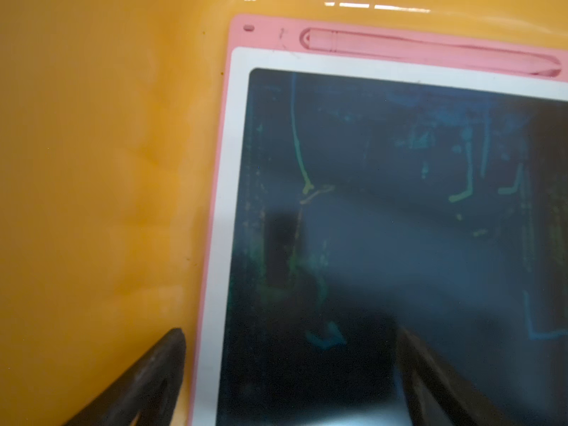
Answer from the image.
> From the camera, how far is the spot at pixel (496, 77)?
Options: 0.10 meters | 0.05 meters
0.10 meters
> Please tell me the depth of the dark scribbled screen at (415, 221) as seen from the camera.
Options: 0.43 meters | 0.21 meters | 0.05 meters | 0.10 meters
0.10 meters
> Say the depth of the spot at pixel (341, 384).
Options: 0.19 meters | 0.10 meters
0.10 meters
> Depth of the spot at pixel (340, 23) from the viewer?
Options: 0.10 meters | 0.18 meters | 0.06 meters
0.10 meters
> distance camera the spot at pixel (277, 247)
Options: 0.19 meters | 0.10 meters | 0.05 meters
0.10 meters
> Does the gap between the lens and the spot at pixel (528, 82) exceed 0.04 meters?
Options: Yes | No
Yes
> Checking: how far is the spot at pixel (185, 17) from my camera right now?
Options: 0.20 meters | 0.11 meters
0.11 meters
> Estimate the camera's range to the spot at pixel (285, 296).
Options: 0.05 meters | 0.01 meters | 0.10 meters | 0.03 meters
0.10 meters
